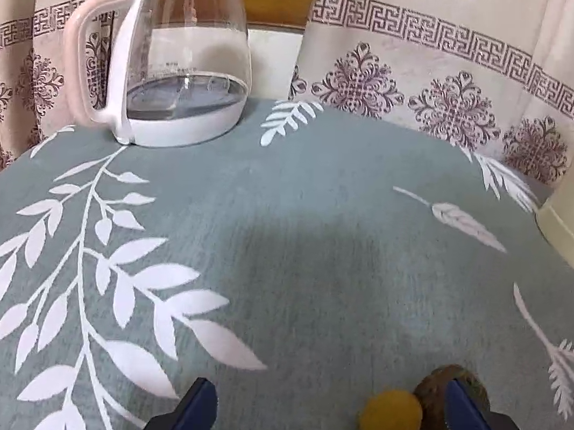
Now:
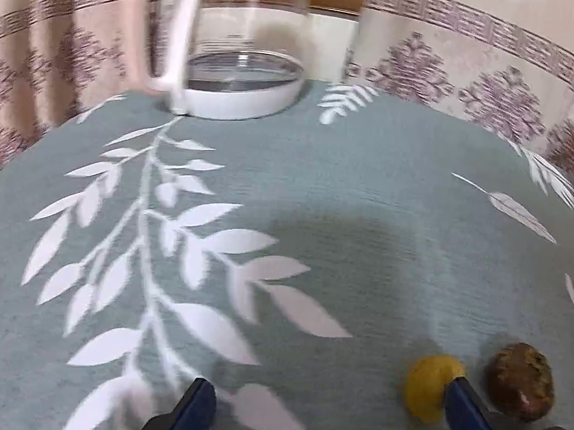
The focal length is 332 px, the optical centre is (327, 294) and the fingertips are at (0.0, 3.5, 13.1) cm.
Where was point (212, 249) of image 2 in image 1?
[140, 286]
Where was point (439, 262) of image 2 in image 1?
[371, 284]
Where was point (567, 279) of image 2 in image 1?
[515, 288]
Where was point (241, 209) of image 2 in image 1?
[169, 243]
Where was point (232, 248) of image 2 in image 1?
[159, 283]
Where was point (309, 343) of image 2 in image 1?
[227, 376]
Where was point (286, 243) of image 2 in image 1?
[211, 275]
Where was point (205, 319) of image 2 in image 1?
[131, 355]
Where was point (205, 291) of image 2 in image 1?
[132, 328]
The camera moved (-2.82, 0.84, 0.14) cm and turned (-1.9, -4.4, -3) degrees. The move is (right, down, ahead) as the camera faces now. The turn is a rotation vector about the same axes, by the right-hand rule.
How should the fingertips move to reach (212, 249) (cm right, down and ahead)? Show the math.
Same point in image 1: (140, 286)
Lens distortion: too large to triangulate
Depth ≈ 16.5 cm
Right of the camera ≈ -6.0 cm
Down from the camera ≈ -2.4 cm
Offset = (right, down, depth) - fingertips = (-6.0, -2.4, 16.5) - (0.0, 3.5, 13.1) = (-6.0, -5.9, 3.4) cm
Is that point where the fingertips would close? no
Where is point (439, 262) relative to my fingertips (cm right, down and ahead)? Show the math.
Same point in image 1: (371, 284)
Lens distortion: too large to triangulate
Depth ≈ 19.5 cm
Right of the camera ≈ 6.9 cm
Down from the camera ≈ -2.0 cm
Offset = (right, down, depth) - fingertips = (6.9, -2.0, 19.5) - (0.0, 3.5, 13.1) = (6.9, -5.5, 6.4) cm
Is that point where the fingertips would close? no
